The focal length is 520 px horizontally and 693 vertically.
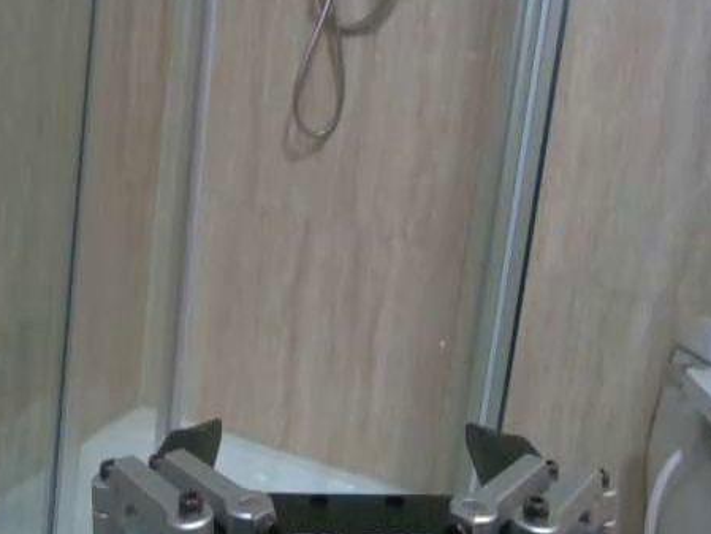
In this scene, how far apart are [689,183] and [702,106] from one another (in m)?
0.120

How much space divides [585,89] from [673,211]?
0.876ft

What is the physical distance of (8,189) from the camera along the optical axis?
2.549 feet

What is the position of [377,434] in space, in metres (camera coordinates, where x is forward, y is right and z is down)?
(1.208, 0.051, 0.291)

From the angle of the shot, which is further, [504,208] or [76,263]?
[504,208]

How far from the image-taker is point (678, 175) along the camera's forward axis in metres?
1.134

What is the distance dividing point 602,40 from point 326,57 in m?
0.593

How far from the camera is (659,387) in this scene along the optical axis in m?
1.151

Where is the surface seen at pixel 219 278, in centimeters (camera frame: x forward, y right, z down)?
(122.8, -32.7, 1.9)

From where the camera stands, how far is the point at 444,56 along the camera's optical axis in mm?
1166

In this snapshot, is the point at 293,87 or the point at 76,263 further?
the point at 293,87

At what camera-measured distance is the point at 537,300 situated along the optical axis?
116.7 centimetres

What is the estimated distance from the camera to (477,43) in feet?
3.802

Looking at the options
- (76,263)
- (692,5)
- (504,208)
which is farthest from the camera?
(692,5)

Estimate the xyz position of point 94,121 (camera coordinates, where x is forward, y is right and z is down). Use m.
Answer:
(0.461, -0.241, -0.101)

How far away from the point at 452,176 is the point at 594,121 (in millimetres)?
310

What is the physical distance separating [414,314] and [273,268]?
0.338 m

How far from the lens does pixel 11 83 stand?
2.478ft

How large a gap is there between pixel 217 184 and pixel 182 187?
0.730 m

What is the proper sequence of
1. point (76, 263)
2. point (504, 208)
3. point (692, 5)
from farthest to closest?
1. point (692, 5)
2. point (504, 208)
3. point (76, 263)

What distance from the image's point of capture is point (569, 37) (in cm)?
112.6

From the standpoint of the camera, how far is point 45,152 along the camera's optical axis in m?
0.836
